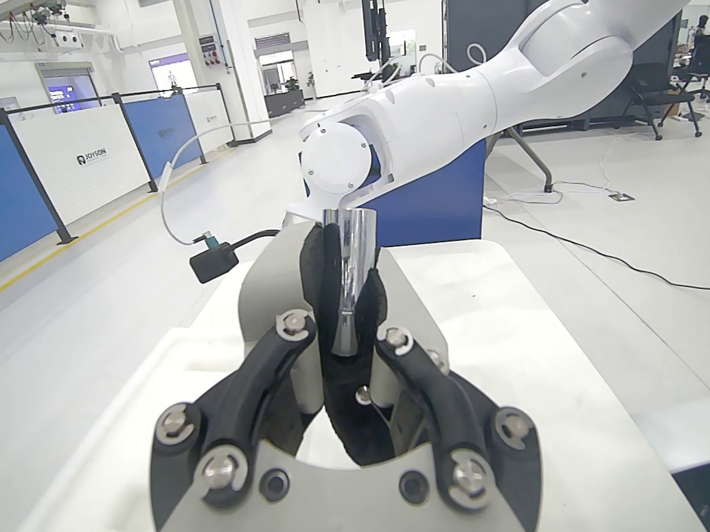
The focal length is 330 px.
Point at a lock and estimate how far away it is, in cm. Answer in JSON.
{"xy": [352, 250], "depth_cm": 11.0}
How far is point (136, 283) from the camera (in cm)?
204.3
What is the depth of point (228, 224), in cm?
273.1
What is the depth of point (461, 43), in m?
3.561
